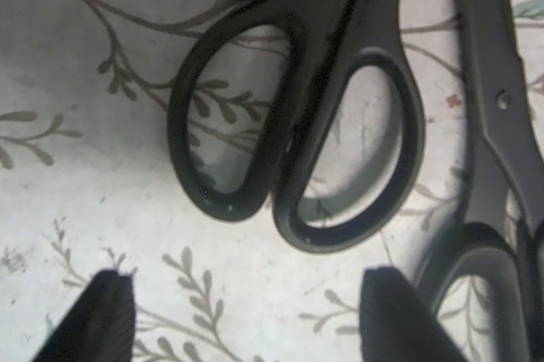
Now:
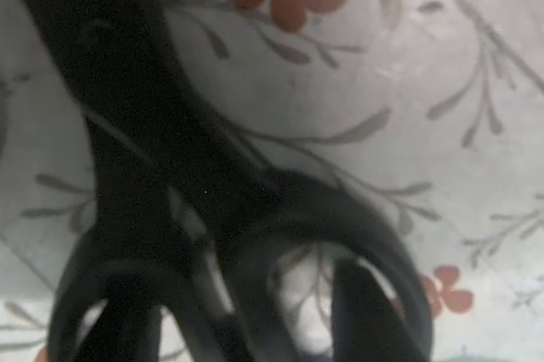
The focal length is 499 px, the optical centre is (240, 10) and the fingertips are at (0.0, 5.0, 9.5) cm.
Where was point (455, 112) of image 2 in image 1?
out of view
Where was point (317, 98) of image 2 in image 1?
out of view
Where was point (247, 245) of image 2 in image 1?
out of view
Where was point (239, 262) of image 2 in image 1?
[542, 251]
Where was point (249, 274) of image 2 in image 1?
out of view
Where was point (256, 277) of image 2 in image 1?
out of view
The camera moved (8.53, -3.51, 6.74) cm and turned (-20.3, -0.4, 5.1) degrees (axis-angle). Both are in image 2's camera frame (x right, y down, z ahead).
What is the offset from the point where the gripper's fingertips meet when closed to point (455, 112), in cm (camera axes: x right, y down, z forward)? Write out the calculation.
In image 1: out of view, so can't triangulate
Depth ≈ 7.8 cm
Right of the camera = (x - centre x) * depth / focal length = (455 - 240) * 7.8 / 499 = 3.4 cm
Down from the camera = (y - centre y) * depth / focal length = (112 - 10) * 7.8 / 499 = 1.6 cm
From the fingertips = (right, down, depth) - fingertips = (3.4, 1.6, 7.8) - (0.0, 5.0, 9.5) = (3.4, -3.4, -1.7) cm
Between the fingers? no
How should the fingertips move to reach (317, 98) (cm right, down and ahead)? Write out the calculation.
In image 1: out of view, so can't triangulate
Depth ≈ 7.6 cm
Right of the camera = (x - centre x) * depth / focal length = (317 - 240) * 7.6 / 499 = 1.2 cm
Down from the camera = (y - centre y) * depth / focal length = (98 - 10) * 7.6 / 499 = 1.3 cm
From the fingertips = (right, down, depth) - fingertips = (1.2, 1.3, 7.6) - (0.0, 5.0, 9.5) = (1.2, -3.7, -1.9) cm
Between the fingers? no
